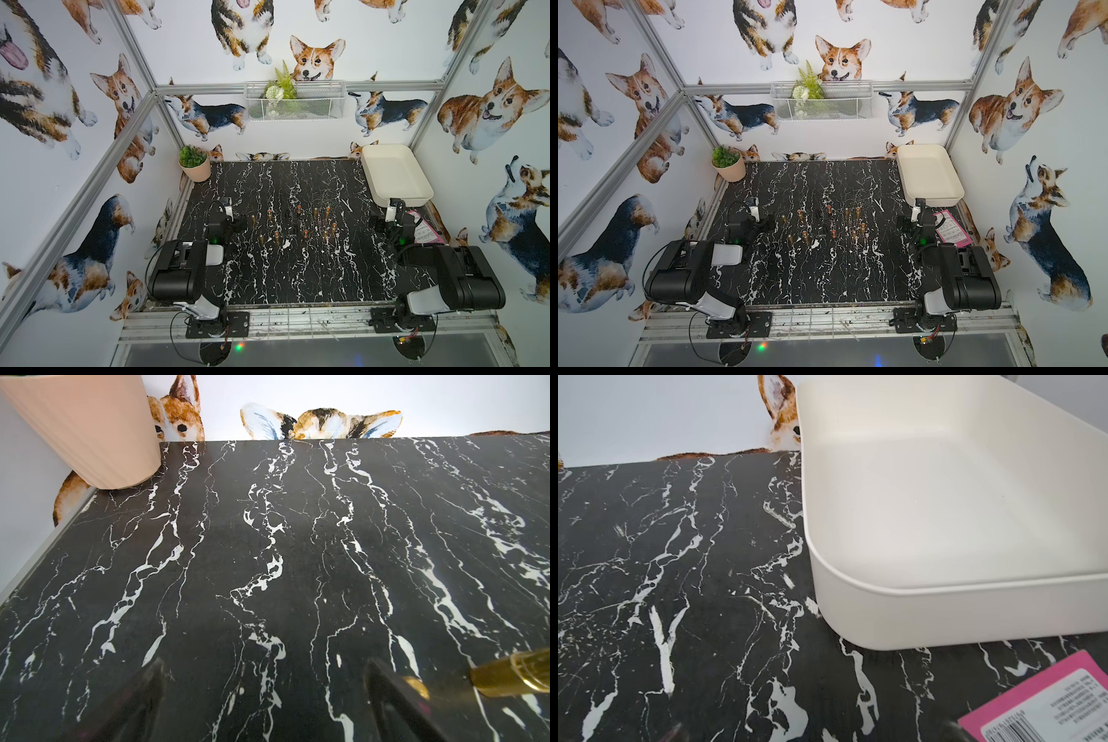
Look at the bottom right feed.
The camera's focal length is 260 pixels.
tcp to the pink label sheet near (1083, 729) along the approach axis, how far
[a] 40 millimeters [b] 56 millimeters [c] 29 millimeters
a
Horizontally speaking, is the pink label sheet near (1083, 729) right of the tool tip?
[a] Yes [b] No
a
